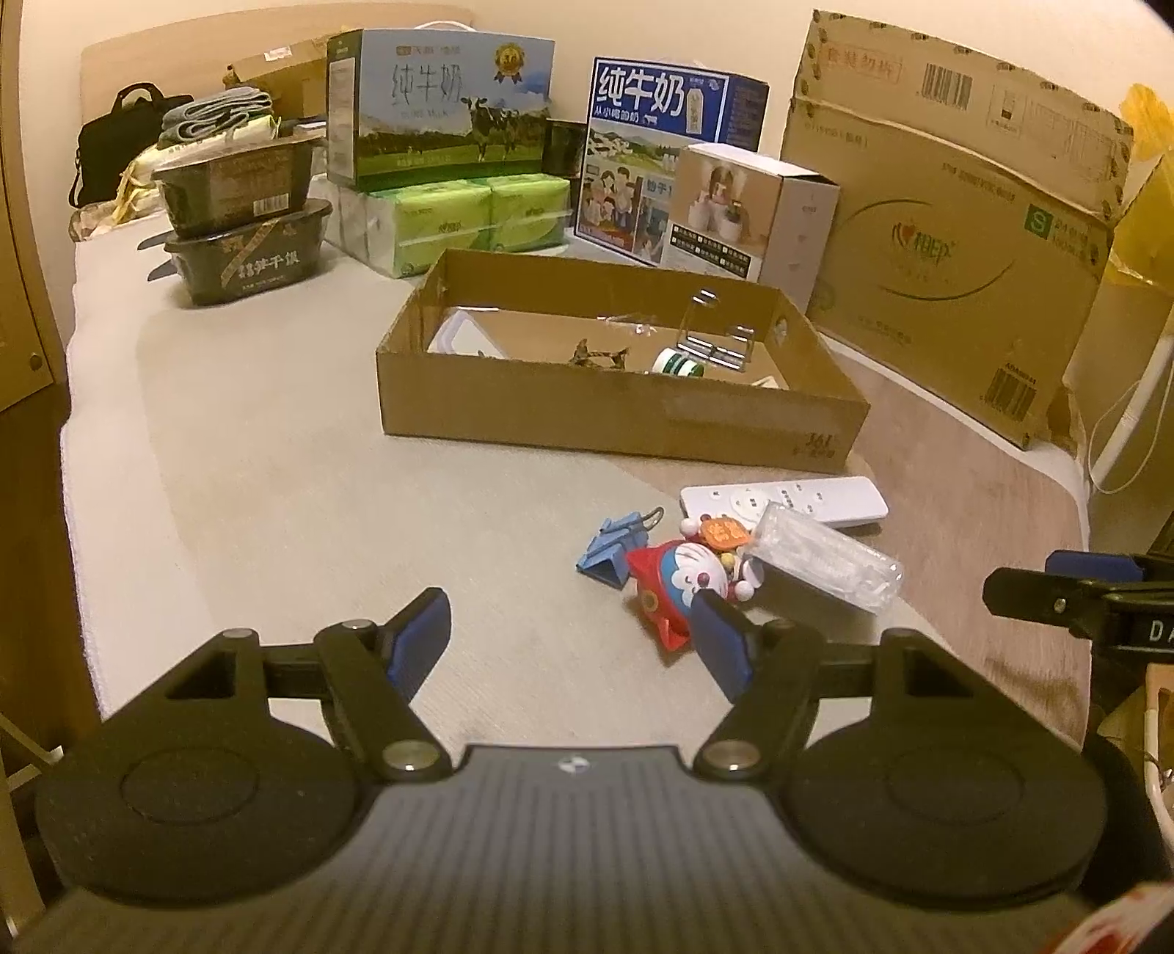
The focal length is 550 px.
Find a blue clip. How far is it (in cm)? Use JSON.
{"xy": [605, 561], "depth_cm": 28.5}
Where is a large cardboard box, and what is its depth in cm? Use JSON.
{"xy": [532, 398], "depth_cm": 34.1}
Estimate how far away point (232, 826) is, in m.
0.041
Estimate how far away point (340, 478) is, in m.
0.324
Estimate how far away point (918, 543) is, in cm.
33.5
